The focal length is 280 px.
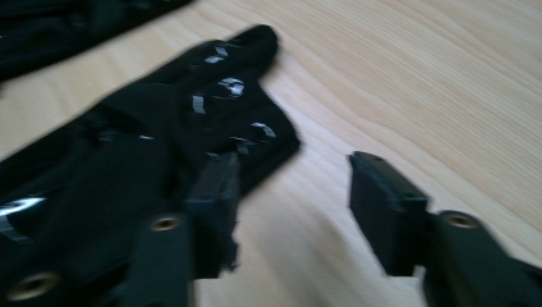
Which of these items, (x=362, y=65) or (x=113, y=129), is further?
(x=362, y=65)

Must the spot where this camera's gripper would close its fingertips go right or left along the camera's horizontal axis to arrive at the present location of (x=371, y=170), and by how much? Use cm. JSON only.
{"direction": "right", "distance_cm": 2.1}

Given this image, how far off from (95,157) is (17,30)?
0.143 m

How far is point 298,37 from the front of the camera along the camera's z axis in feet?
0.621

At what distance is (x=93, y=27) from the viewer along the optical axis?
0.615 ft

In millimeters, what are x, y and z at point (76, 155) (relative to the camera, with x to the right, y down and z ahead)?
(-92, 1, 130)

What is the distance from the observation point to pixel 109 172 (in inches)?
4.14

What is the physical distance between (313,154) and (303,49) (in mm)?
80

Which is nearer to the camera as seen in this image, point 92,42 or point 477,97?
point 477,97

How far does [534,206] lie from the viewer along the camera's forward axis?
125 millimetres

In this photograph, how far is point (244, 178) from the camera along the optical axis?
0.130 metres

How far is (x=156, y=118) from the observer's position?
13.9 centimetres

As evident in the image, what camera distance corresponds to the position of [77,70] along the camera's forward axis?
179 millimetres

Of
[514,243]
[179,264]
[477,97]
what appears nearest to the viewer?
[179,264]

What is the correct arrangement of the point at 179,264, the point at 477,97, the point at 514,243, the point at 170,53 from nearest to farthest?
the point at 179,264, the point at 514,243, the point at 477,97, the point at 170,53

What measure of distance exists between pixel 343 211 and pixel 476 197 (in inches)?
2.47

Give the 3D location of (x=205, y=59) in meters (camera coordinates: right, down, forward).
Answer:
(-0.037, -0.053, 0.158)

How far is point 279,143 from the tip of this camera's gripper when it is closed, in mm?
29

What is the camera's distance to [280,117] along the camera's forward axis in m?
0.145

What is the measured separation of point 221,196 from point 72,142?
0.109 metres

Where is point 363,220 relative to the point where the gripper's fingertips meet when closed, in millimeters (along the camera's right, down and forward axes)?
(20, 15, -25)

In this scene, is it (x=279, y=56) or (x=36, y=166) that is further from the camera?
(x=279, y=56)

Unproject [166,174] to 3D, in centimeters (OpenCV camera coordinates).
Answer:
(-4.5, 0.9, 12.2)

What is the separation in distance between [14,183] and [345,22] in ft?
0.700

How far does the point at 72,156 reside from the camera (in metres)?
0.131

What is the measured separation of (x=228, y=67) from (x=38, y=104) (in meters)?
0.117

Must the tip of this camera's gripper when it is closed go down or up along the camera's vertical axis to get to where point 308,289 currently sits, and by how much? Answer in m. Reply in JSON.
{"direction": "down", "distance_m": 0.048}
